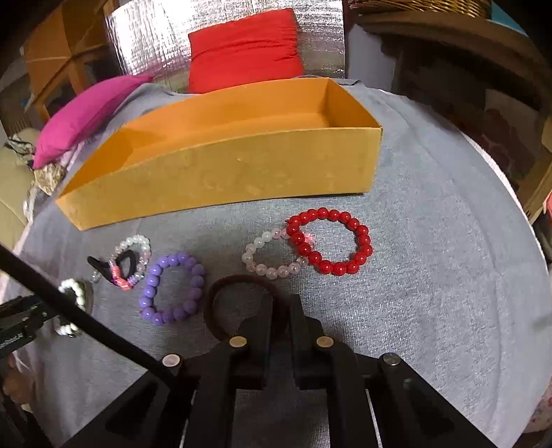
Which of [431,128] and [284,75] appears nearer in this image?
[431,128]

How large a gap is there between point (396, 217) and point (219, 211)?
150 millimetres

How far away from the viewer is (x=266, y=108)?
29.6 centimetres

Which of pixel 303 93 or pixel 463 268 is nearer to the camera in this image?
pixel 463 268

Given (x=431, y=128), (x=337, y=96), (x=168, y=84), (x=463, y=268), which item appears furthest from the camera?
(x=168, y=84)

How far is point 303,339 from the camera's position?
0.074 metres

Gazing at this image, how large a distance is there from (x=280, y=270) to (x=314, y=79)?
0.900 feet

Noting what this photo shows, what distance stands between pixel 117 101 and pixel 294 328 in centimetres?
70.6

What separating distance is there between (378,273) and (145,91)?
719 mm

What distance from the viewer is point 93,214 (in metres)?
0.186

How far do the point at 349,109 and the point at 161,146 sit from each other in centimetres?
28.9

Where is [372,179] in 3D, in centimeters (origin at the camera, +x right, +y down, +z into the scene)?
(7.8, -3.7, 16.1)

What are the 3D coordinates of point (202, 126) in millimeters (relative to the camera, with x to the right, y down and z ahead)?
(-118, -160, 312)

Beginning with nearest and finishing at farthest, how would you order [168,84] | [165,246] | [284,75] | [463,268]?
1. [463,268]
2. [165,246]
3. [284,75]
4. [168,84]

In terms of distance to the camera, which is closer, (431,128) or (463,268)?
(463,268)

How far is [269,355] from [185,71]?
1.061 meters

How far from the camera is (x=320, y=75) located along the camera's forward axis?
2.420ft

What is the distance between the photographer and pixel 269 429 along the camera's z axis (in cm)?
7.6

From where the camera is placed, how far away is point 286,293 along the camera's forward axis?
0.425ft

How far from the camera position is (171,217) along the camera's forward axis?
0.618 feet

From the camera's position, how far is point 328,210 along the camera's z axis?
0.570 ft

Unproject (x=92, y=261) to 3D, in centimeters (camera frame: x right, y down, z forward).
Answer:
(-17.7, 3.1, 15.0)

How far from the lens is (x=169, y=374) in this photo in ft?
0.156
